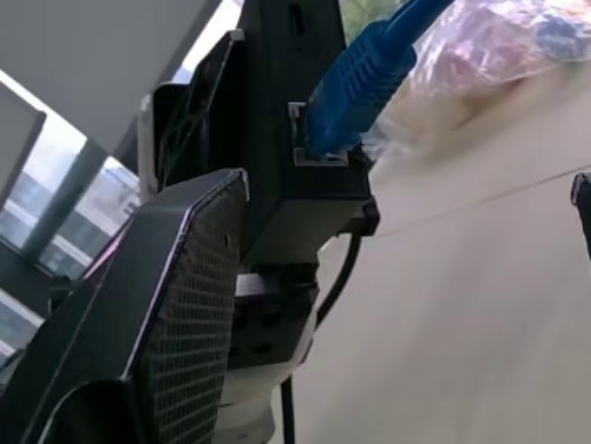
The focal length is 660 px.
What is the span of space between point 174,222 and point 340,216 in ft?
0.241

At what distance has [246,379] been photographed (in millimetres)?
229

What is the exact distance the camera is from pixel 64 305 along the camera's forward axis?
2.69 inches

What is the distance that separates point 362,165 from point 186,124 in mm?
54

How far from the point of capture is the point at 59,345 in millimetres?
64

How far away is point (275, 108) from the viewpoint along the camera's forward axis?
139mm

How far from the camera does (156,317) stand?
66mm

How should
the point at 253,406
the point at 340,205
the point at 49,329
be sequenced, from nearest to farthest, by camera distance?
the point at 49,329 → the point at 340,205 → the point at 253,406

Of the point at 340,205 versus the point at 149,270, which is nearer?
the point at 149,270

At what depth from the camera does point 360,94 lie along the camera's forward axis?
11.5cm

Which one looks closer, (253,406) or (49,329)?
(49,329)

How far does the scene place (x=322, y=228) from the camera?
6.04 inches

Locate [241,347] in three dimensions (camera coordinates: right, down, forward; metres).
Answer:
(-0.016, 0.038, 0.207)

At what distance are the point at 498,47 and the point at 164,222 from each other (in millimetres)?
453

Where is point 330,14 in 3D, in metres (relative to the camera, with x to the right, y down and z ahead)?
(0.008, -0.046, 0.145)

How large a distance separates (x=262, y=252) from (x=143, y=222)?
89 millimetres

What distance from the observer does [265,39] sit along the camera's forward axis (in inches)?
5.57

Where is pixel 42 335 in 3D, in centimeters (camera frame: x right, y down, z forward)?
(-2.4, 1.1, 6.6)

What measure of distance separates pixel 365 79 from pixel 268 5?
42 mm

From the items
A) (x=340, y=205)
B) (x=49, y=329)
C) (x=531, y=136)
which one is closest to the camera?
(x=49, y=329)

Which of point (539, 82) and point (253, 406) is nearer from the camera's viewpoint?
point (253, 406)

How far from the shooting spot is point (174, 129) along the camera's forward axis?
18.3 cm

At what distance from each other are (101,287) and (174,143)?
0.116 meters
